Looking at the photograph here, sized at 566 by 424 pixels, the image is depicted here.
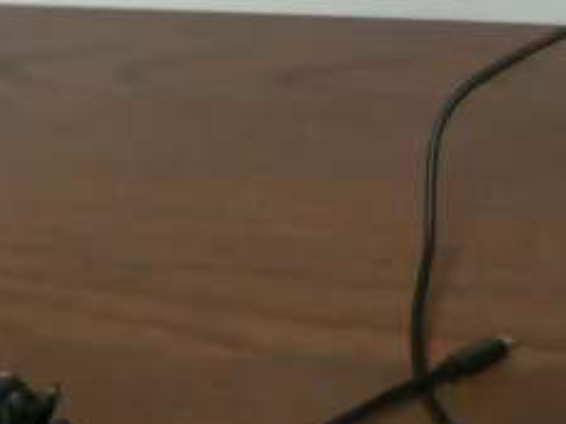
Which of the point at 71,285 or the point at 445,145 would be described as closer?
the point at 71,285

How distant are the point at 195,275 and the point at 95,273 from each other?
0.045 m

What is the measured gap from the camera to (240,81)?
52.8cm

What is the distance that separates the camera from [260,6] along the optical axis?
61.1 cm

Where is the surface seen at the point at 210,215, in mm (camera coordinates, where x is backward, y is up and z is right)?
(-413, -1, -34)

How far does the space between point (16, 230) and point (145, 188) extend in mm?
64

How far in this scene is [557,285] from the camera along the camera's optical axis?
0.347 meters

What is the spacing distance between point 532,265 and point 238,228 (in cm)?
14.2

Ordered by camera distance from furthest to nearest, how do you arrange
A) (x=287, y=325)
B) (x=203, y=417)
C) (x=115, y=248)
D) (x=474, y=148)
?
(x=474, y=148) > (x=115, y=248) > (x=287, y=325) > (x=203, y=417)

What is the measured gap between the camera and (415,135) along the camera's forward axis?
457 millimetres

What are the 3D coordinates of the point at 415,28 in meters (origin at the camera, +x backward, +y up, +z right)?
(-0.576, 0.133, 0.097)

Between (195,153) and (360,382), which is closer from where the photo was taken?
(360,382)

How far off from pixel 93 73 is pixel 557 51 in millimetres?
310

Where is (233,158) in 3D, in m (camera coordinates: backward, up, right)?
(-0.454, 0.030, -0.025)

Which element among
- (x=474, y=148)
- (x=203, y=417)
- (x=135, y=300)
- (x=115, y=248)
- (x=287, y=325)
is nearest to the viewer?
(x=203, y=417)

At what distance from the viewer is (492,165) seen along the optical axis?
1.401ft

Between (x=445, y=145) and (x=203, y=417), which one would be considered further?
(x=445, y=145)

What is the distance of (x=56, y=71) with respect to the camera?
55.6 cm

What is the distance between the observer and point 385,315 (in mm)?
345

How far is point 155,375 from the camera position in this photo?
33.3cm

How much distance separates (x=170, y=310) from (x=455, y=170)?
0.165 m

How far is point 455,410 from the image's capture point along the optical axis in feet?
0.988

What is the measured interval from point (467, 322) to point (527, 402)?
4.6 centimetres
